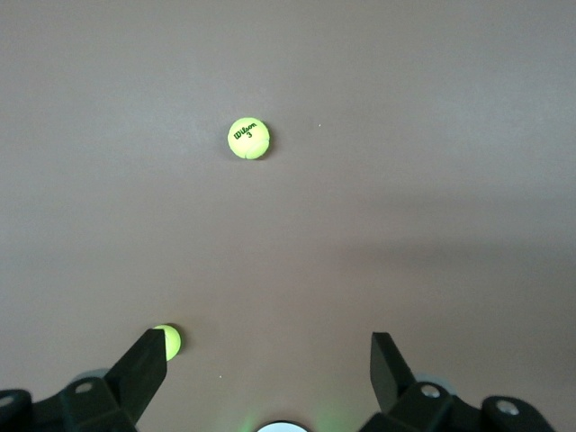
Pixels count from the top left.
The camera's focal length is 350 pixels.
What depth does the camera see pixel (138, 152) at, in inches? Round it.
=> Looks like 25 in.
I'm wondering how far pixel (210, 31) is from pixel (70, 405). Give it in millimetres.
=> Just about 622 mm.
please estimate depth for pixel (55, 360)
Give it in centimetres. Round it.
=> I'd say 72 cm.
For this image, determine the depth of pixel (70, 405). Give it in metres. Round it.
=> Estimated at 0.10 m.
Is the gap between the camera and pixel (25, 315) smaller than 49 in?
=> yes
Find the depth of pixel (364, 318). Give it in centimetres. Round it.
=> Maybe 67 cm.
